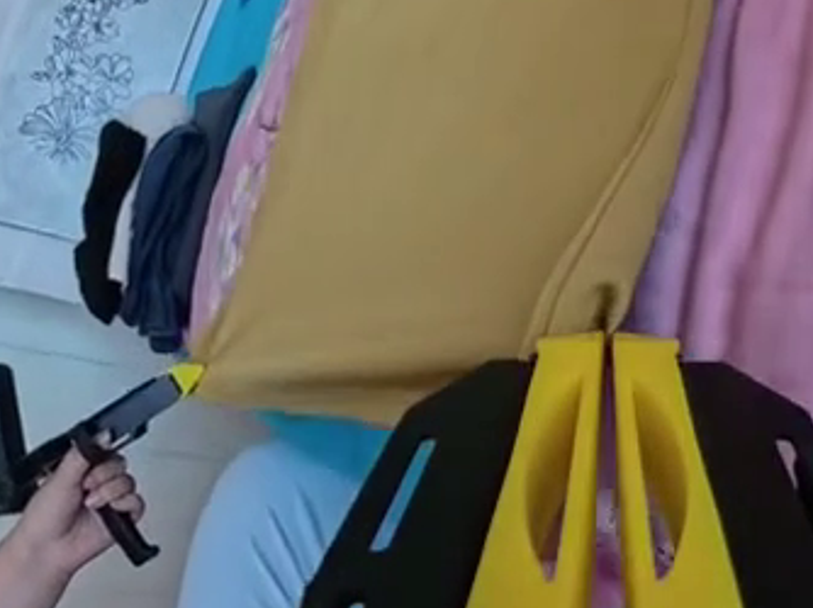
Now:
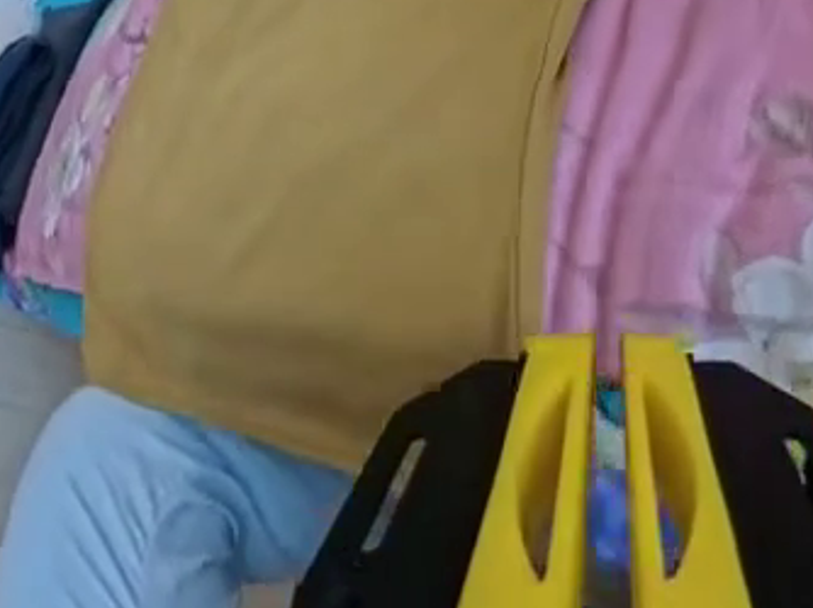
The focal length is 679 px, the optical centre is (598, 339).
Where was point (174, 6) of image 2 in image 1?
[301, 87]
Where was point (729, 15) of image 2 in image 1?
out of view
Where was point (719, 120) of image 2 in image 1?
out of view
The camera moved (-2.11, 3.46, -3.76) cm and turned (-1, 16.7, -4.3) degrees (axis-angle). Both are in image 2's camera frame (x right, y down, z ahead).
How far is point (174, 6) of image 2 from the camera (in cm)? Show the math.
Match in image 1: (301, 87)
Lens distortion: too large to triangulate
Depth by eye: about 43.9 cm
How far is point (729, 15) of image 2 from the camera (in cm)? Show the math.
Match in image 1: out of view, so can't triangulate
Depth by eye: about 21.2 cm
